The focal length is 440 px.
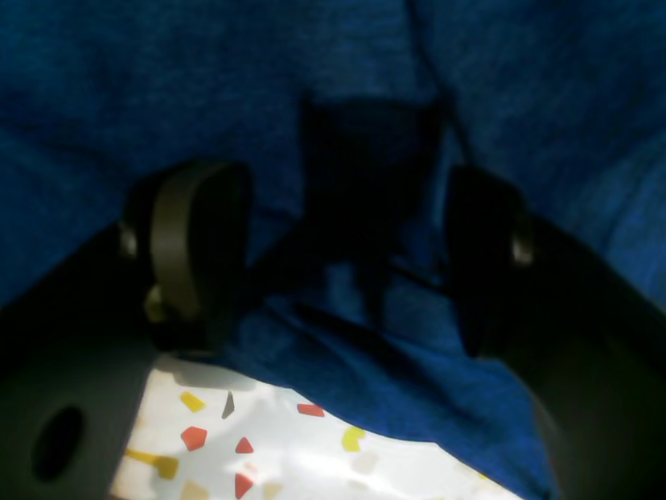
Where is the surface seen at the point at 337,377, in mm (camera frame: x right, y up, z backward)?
(1, -37, -129)

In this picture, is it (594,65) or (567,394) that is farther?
(594,65)

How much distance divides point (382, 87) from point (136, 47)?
2.53 inches

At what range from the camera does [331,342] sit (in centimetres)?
12.6

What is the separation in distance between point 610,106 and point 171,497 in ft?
0.65

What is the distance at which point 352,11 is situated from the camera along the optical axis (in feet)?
0.33

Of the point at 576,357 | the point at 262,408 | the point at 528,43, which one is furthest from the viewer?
the point at 262,408

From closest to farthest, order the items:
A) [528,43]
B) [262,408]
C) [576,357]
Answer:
[576,357]
[528,43]
[262,408]

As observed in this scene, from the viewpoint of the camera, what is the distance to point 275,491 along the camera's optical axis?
0.570 feet

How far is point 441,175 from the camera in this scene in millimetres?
104

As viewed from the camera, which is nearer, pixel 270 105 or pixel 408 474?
pixel 270 105

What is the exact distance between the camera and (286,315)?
0.13 meters

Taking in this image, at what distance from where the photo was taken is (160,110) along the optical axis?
0.385 feet

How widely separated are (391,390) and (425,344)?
0.056 ft

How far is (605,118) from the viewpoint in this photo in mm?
106

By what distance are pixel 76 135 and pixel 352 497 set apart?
0.16 m

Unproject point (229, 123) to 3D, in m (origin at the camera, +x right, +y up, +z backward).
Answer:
(-0.027, 0.034, -0.117)

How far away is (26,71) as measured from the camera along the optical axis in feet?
0.38

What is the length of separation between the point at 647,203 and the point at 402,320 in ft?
0.22

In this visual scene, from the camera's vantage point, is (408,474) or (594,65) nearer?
(594,65)

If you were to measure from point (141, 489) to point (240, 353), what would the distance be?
0.299 ft

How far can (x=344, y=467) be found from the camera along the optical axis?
0.17 metres

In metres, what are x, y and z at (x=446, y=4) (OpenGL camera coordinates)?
(0.026, 0.055, -0.097)
